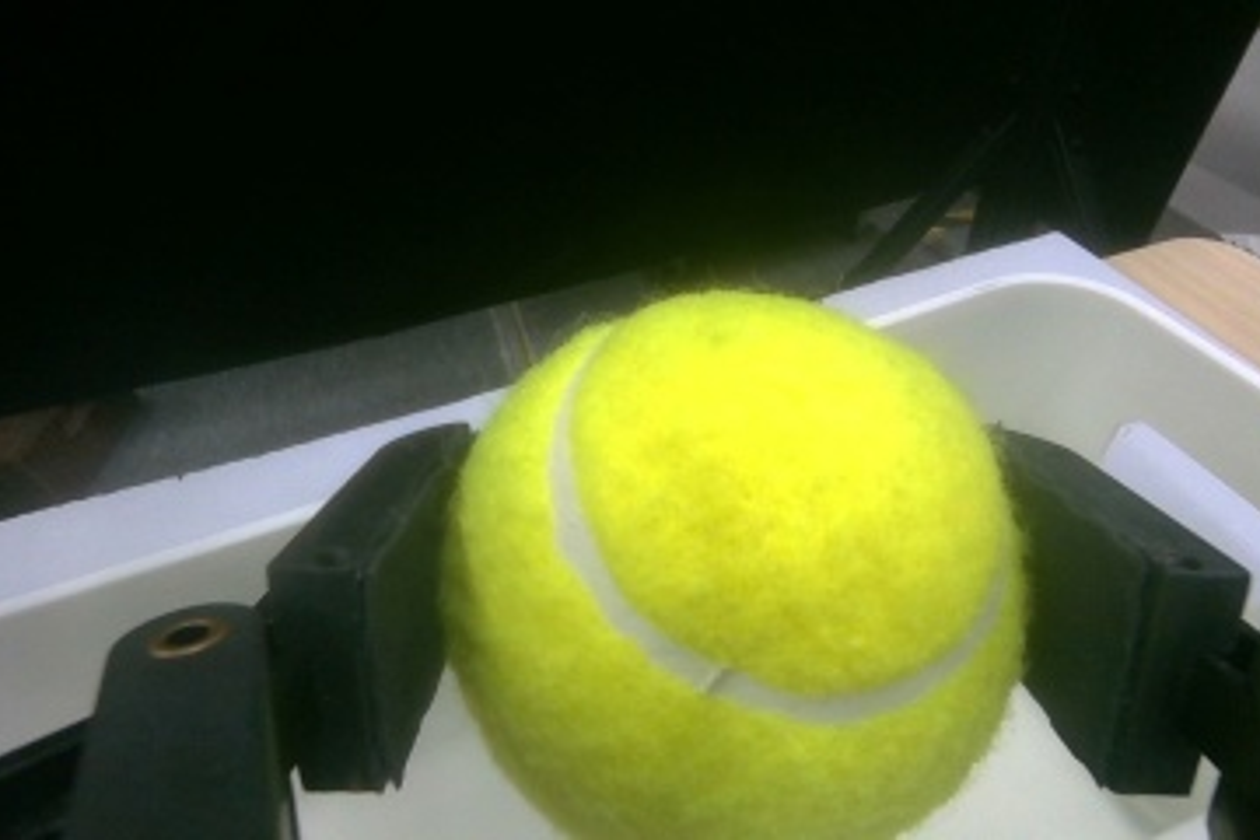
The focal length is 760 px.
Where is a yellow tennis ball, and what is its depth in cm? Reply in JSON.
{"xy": [736, 586], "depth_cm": 6.9}
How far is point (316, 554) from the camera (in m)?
0.068
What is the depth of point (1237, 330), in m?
0.328
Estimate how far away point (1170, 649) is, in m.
0.069
